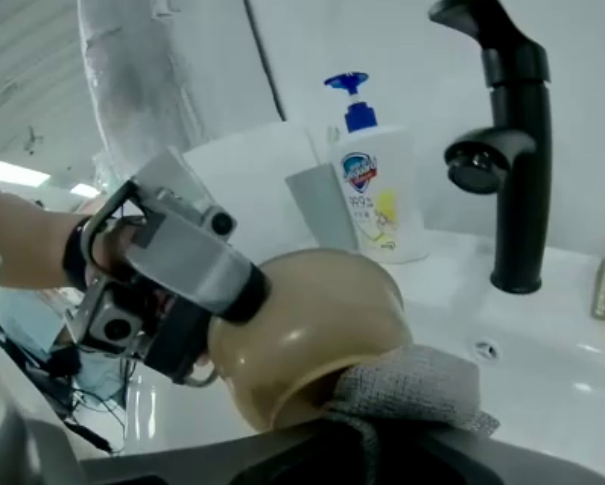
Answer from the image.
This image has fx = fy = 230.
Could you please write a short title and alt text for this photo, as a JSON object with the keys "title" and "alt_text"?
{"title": "Wiping a Bowl at the Sink", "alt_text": "A tan bowl held over a white sink by a hand-worn gripper, with a grey cloth against its rim and a black faucet and a white pump bottle behind it."}

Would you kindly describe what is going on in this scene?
A tan bowl is being held over a white sink by a grey and black gripper device on a person's arm, while a grey cloth is pressed against the bowl's rim. Behind it are a white pump bottle with a blue top and a black faucet. The background on the left shows part of a room with bright ceiling lights and some cables.

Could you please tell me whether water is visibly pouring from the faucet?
No, it isn't.

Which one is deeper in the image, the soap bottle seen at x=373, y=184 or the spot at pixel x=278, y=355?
the soap bottle seen at x=373, y=184

